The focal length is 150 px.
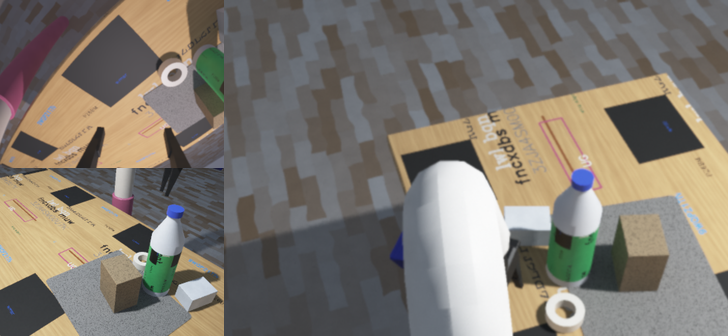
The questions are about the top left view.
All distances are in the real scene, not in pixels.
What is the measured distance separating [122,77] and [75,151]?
312mm

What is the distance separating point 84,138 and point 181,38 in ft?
1.15

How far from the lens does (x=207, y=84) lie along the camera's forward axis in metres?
0.31

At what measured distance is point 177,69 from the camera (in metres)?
0.29

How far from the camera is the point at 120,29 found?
0.761ft

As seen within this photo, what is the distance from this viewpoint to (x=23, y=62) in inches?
14.95

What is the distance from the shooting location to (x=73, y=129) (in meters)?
0.38

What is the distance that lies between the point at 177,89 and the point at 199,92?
5.8 cm

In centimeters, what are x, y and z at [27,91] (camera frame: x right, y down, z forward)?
(-75.6, 7.1, 119.2)

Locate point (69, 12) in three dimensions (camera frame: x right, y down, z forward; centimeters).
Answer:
(-28.3, -44.8, 85.3)

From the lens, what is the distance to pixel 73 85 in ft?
0.96

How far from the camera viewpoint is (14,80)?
320 mm

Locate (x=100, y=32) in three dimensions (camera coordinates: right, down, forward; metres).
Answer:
(-0.019, -0.082, 0.234)

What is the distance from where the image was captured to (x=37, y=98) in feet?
1.00

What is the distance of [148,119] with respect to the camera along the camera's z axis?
375 mm
